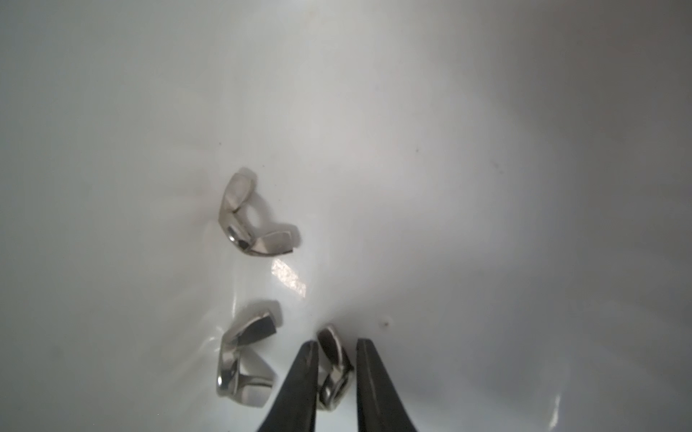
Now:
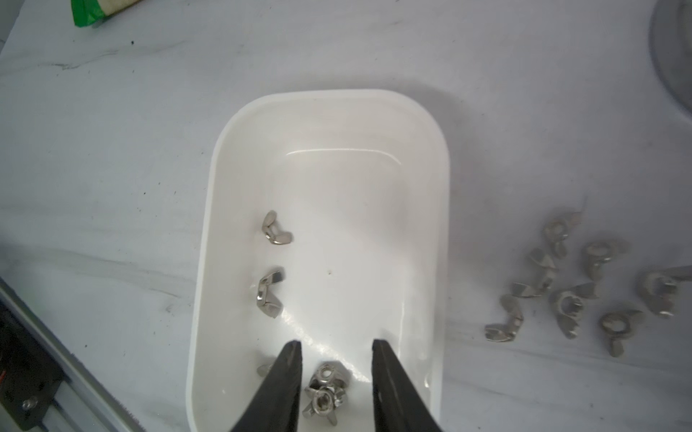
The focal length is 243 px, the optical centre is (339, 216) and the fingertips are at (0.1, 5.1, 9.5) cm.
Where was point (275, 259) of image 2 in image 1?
[258, 285]
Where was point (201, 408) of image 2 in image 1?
out of view
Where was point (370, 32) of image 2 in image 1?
out of view
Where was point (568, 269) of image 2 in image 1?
out of view
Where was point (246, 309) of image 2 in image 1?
[197, 391]
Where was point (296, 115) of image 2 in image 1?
out of view
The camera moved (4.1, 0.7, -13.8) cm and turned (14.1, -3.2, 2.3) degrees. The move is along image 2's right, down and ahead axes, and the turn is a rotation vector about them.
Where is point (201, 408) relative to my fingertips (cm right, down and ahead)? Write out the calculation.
Match in image 1: out of view, so can't triangulate
Estimated depth ≈ 18.0 cm
Right of the camera ≈ -10.3 cm
Down from the camera ≈ 13.3 cm
From the fingertips = (right, down, depth) - fingertips = (-10.3, 13.3, 18.0) - (0.1, 5.1, 9.5) = (-10.4, 8.2, 8.5) cm
If I closed now, would that point be between the fingertips? no
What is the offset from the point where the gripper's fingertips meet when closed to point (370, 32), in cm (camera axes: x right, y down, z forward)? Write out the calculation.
Match in image 1: out of view, so can't triangulate
Estimated depth ≈ 23.3 cm
Right of the camera ≈ 3.0 cm
Down from the camera ≈ -16.5 cm
From the fingertips = (right, down, depth) - fingertips = (3.0, -16.5, 23.3) - (0.1, 5.1, 9.5) = (2.9, -21.6, 13.8) cm
If I closed now, would that point be between the fingertips? no
